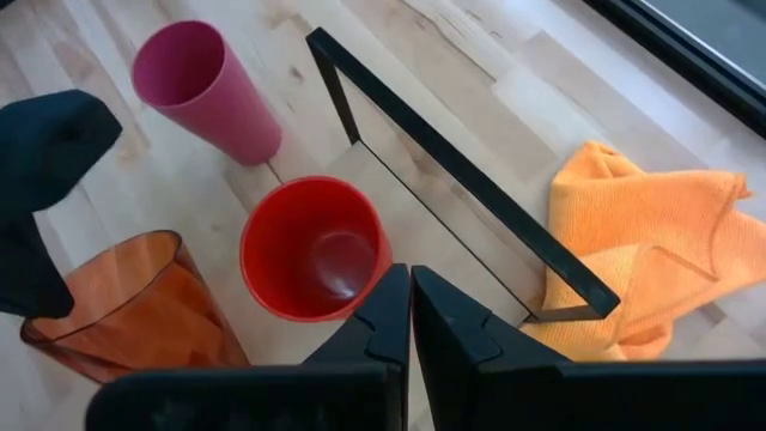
* **the orange-red cup at (315,250) distance from the magenta cup at (193,84):** 18 centimetres
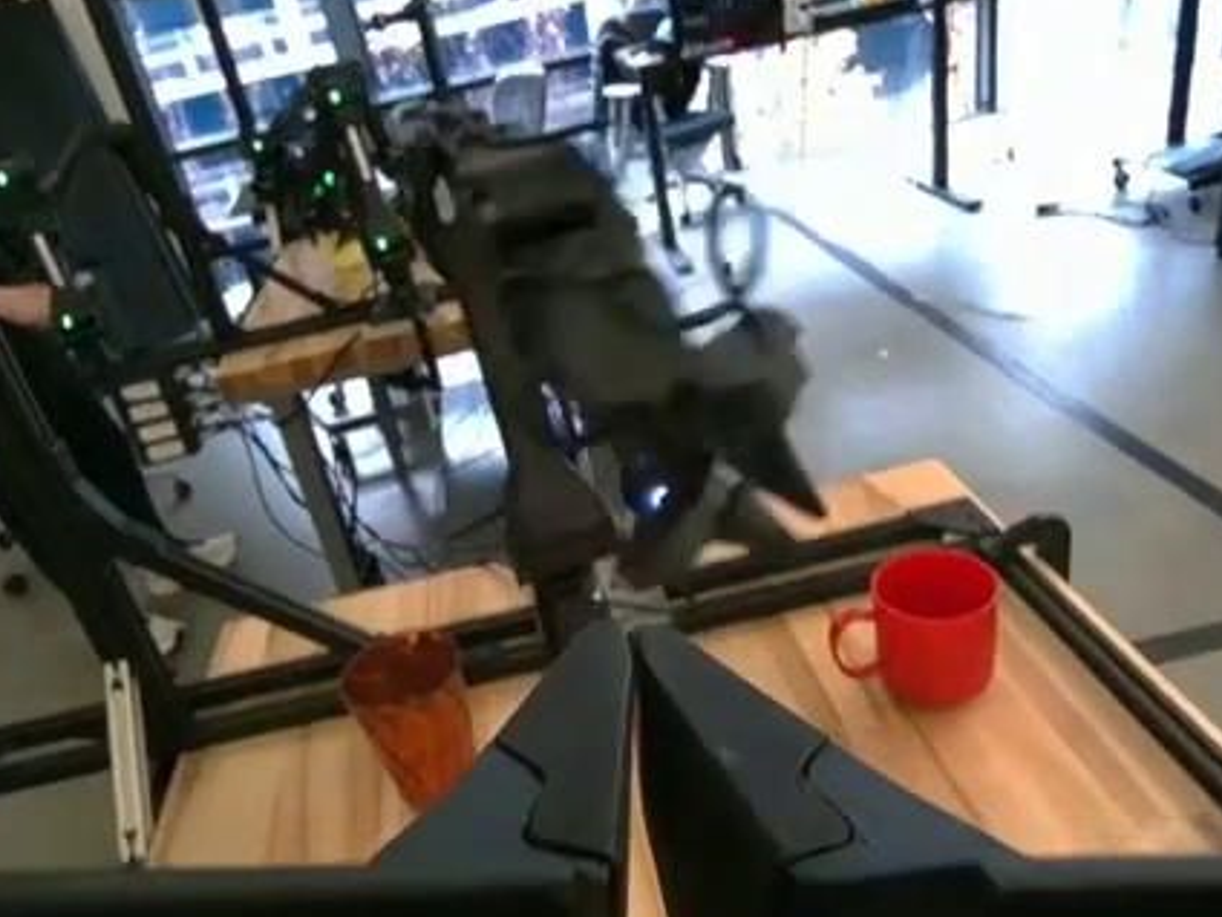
* **the orange-red cup at (402,679) distance from the red mug at (932,615):** 40 centimetres
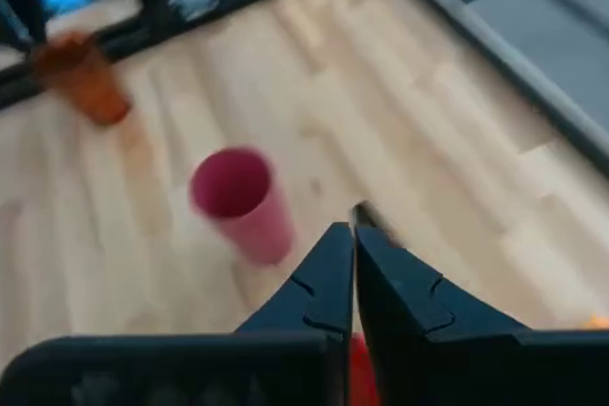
* **the orange-red cup at (74,68) distance from the magenta cup at (236,195):** 29 centimetres
